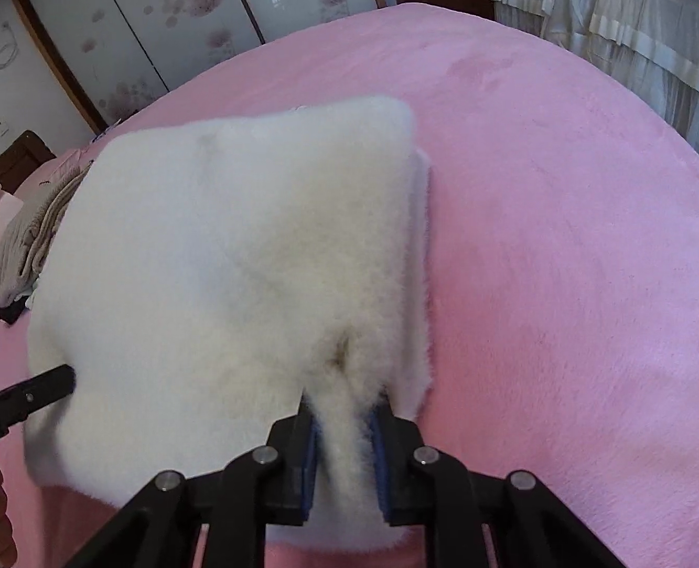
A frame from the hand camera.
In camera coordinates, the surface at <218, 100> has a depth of 0.563 m.
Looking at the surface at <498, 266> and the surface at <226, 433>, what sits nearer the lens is the surface at <226, 433>.
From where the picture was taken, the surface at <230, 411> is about 0.120 m away.
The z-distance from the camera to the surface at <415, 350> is 0.133 m.
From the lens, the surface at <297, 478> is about 0.068 m away.
